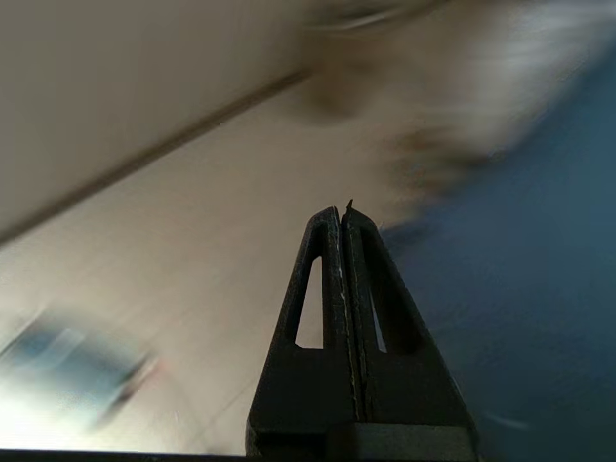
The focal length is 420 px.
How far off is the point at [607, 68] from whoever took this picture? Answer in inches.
The point at [607, 68] sits about 15.6 in away.
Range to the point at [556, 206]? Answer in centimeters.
It's about 35.1 cm away.
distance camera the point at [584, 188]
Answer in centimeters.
Maybe 34.9 cm.
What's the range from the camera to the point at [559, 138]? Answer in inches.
It's about 14.4 in away.
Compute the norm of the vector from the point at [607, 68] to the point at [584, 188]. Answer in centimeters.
13.6 cm
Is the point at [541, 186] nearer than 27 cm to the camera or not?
no
